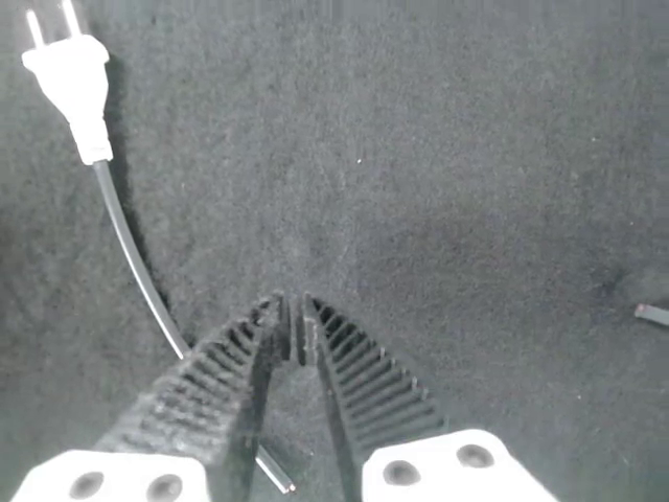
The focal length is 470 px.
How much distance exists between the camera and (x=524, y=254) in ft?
0.51

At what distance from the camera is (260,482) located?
0.16 m

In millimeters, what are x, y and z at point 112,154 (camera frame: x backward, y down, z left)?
(-162, -30, 73)

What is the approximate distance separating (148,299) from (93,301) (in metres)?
0.02

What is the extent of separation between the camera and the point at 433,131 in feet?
0.51

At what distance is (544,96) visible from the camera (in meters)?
0.15

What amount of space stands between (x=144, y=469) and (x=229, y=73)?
12.7 centimetres

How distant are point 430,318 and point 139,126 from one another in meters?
0.12

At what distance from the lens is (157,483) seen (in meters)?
0.07

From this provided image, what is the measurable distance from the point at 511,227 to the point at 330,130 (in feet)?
0.22

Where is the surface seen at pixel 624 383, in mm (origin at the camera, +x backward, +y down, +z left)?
(-153, 45, -95)

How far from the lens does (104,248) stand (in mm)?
164

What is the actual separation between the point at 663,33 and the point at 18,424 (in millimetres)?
253

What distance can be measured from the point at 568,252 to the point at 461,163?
0.146 ft

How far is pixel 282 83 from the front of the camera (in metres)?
0.16

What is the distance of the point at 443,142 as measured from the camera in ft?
0.51

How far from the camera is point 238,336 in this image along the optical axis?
0.356ft

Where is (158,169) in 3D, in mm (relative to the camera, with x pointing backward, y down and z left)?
(-162, -25, 58)
